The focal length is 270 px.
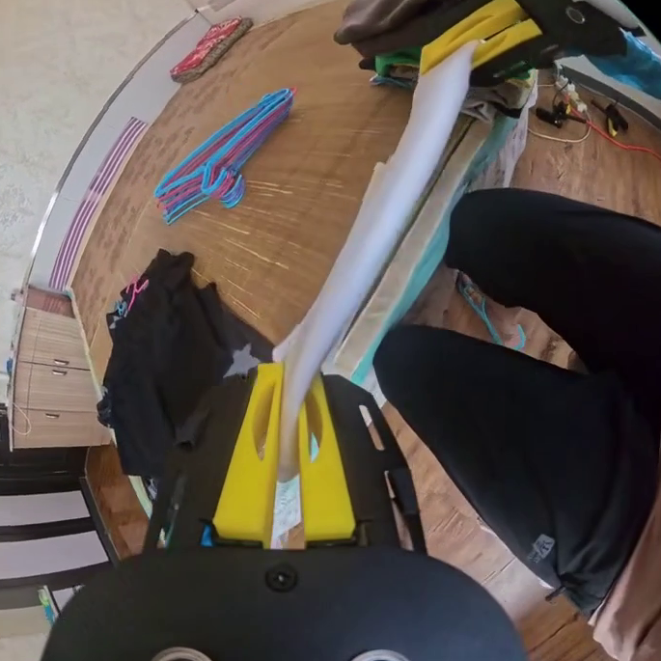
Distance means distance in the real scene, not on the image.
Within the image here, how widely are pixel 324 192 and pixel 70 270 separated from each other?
2031 mm

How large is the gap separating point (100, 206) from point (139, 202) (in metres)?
0.84

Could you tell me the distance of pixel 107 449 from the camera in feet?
6.07

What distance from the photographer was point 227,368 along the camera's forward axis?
496mm

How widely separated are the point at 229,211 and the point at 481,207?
1.802 feet

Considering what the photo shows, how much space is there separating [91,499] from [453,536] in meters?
3.49

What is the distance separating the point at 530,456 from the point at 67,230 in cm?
240.9

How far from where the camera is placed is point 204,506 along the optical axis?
56mm

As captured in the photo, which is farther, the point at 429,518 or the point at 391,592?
the point at 429,518

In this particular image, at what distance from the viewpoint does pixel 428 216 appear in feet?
1.18

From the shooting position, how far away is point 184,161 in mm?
654

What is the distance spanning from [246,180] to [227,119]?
1.549 ft

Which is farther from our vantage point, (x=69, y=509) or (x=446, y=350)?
(x=69, y=509)

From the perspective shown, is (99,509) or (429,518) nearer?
(429,518)

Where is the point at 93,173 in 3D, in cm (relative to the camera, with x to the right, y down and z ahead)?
(-154.8, -115.0, 124.9)

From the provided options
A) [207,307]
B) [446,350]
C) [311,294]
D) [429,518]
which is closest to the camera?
[446,350]

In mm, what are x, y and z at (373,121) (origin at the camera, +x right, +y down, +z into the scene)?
(104, -445, 494)

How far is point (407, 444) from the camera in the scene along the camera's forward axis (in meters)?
0.88

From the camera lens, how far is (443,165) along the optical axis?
1.193 feet

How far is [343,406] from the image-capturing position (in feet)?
0.31

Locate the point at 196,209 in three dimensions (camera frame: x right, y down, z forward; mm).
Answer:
(-378, -364, 704)

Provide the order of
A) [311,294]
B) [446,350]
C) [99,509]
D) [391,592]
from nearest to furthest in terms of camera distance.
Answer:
1. [391,592]
2. [446,350]
3. [311,294]
4. [99,509]

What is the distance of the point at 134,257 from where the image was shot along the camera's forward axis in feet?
2.83
